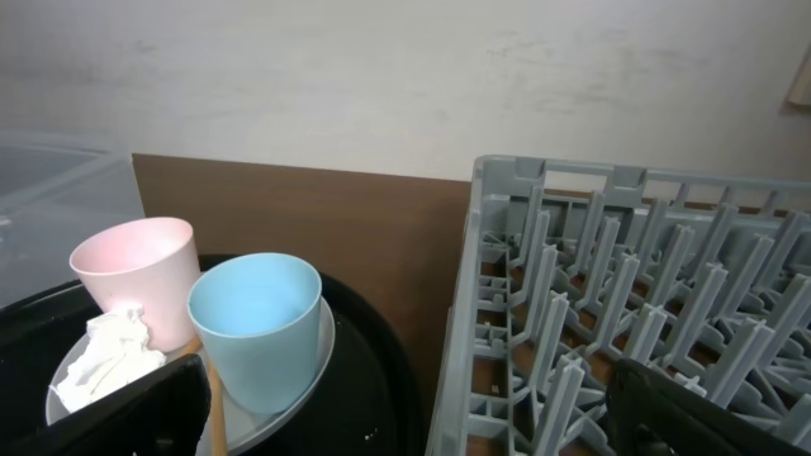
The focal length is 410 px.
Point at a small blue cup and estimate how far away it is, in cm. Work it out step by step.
Location: (255, 298)
Edges: (247, 410), (257, 253)
Span in the image = √((257 − 247)² + (410 − 253)²) = 157 px
True span ≈ 9.7 cm
Depth = focal length × true span / span in the image = 410 × 9.7 / 157 = 25.3 cm
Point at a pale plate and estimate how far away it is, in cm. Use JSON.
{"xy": [249, 426], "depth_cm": 25.7}
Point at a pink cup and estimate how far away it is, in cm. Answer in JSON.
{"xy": [140, 251], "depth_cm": 31.5}
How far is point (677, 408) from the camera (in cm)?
7.2
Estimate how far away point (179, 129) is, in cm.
67.5
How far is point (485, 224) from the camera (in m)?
0.45
